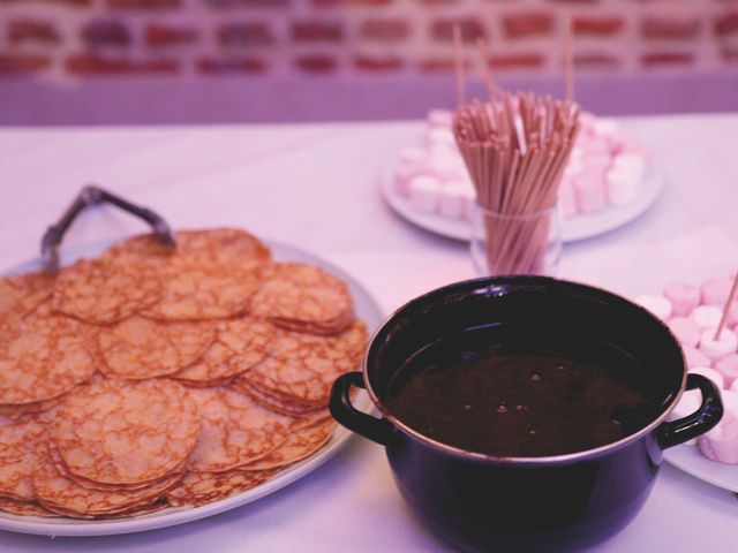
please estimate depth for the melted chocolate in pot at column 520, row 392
approx. 0.863 m
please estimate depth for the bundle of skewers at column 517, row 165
approx. 0.994 m
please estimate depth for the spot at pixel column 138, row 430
approx. 0.945 m
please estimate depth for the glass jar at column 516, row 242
approx. 1.043 m
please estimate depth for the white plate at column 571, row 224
approx. 1.176 m
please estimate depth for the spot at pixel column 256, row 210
approx. 1.271 m
